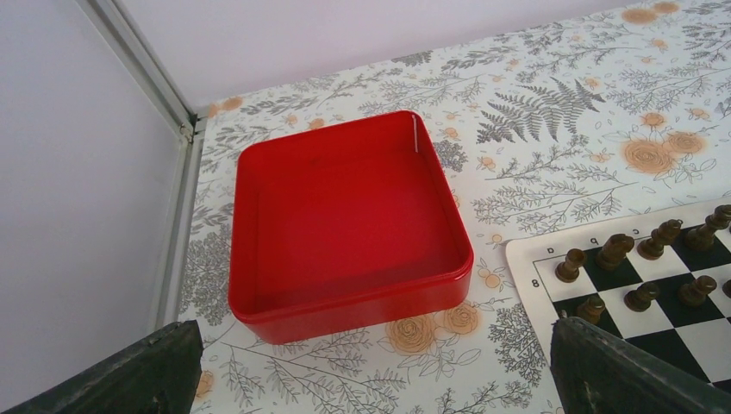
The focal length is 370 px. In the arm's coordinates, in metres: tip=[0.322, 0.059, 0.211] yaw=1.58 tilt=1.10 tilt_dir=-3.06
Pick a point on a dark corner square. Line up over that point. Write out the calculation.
Dark corner square: pixel (663, 344)
Spot straight below the gripper: below the picture
Gap right in the picture ≈ 0.180 m
Gap up in the picture ≈ 0.054 m
Picture right, in the arm's axes = (cos(yaw), sin(yaw)) = (cos(1.58), sin(1.58)) = (-0.009, 1.000)
Picture up, in the arm's axes = (-sin(yaw), cos(yaw)) = (-1.000, -0.009)
Move = gap right * picture right + gap up * picture up = 0.180 * (-0.009, 1.000) + 0.054 * (-1.000, -0.009) = (-0.056, 0.180) m
Target = tip + move = (0.322, 0.059) + (-0.056, 0.180) = (0.266, 0.239) m
Distance to move = sqrt((-0.056)^2 + 0.180^2) = 0.189 m
Lined up already (within 0.02 m)? 0.189 >= 0.02, so no
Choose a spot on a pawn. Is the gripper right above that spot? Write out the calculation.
Pawn: pixel (694, 291)
Spot straight below the gripper: below the picture
Gap right in the picture ≈ 0.207 m
Gap up in the picture ≈ 0.085 m
Picture right, in the arm's axes = (cos(yaw), sin(yaw)) = (cos(1.58), sin(1.58)) = (-0.009, 1.000)
Picture up, in the arm's axes = (-sin(yaw), cos(yaw)) = (-1.000, -0.009)
Move = gap right * picture right + gap up * picture up = 0.207 * (-0.009, 1.000) + 0.085 * (-1.000, -0.009) = (-0.087, 0.206) m
Target = tip + move = (0.322, 0.059) + (-0.087, 0.206) = (0.235, 0.265) m
Distance to move = sqrt((-0.087)^2 + 0.206^2) = 0.224 m
Lined up (within 0.02 m)? 0.224 >= 0.02, so no
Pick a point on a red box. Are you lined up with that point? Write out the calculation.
Red box: pixel (351, 249)
Spot straight below the gripper: below the picture
Gap right in the picture ≈ -0.049 m
Gap up in the picture ≈ 0.149 m
Picture right, in the arm's axes = (cos(yaw), sin(yaw)) = (cos(1.58), sin(1.58)) = (-0.009, 1.000)
Picture up, in the arm's axes = (-sin(yaw), cos(yaw)) = (-1.000, -0.009)
Move = gap right * picture right + gap up * picture up = -0.049 * (-0.009, 1.000) + 0.149 * (-1.000, -0.009) = (-0.149, -0.050) m
Target = tip + move = (0.322, 0.059) + (-0.149, -0.050) = (0.173, 0.009) m
Distance to move = sqrt((-0.149)^2 + (-0.050)^2) = 0.157 m
Lined up (within 0.02 m)? 0.157 >= 0.02, so no
